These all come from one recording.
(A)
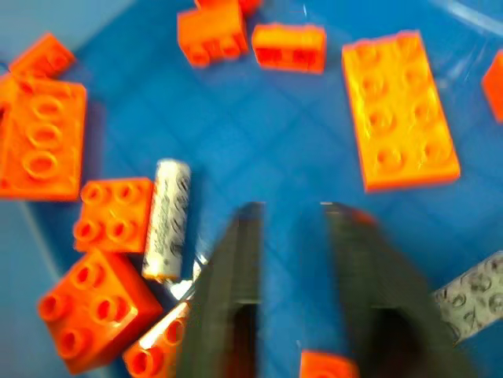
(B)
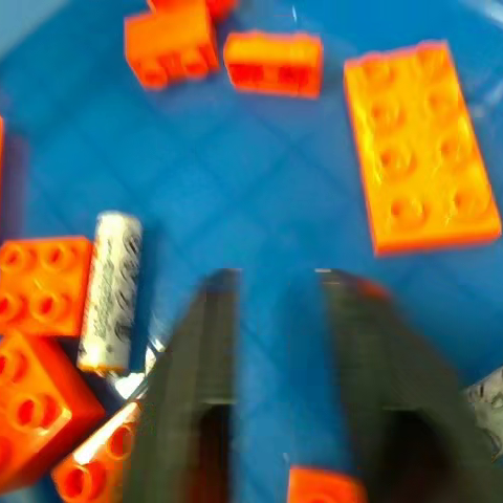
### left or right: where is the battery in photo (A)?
left

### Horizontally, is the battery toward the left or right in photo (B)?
left

